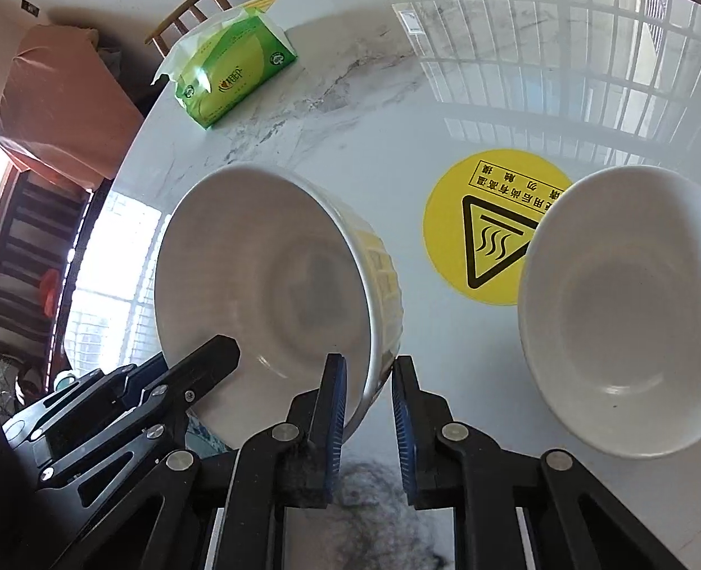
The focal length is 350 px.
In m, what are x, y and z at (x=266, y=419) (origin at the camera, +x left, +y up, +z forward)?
(0.038, -0.060, 0.144)

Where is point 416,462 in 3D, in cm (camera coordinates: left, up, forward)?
(-1.5, -4.1, 7.2)

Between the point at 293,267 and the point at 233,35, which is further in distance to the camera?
the point at 233,35

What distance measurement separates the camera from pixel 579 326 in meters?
0.140

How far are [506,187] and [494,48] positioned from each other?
0.127 meters

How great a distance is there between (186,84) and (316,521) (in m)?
0.414

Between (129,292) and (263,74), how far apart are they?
0.934ft

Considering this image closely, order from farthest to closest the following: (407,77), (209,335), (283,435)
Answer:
(407,77), (209,335), (283,435)

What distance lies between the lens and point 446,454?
0.074 meters

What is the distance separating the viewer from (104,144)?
4.898 feet

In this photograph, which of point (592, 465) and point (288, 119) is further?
point (288, 119)

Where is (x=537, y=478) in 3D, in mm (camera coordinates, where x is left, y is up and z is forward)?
(-42, -45, 62)

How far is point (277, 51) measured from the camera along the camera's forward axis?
0.925 ft

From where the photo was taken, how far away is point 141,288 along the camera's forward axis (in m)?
0.332

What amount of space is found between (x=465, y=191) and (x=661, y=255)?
118 millimetres

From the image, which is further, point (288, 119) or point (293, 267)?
point (288, 119)

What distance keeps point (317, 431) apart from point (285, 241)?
9.6 cm

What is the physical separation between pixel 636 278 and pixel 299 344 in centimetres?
16.9

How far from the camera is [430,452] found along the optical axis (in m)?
0.074

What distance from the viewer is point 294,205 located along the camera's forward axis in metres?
0.143

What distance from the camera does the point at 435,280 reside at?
18.8cm

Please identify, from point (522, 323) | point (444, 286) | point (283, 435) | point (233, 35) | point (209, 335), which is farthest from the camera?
point (233, 35)

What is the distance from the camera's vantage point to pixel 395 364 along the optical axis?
11.1 cm
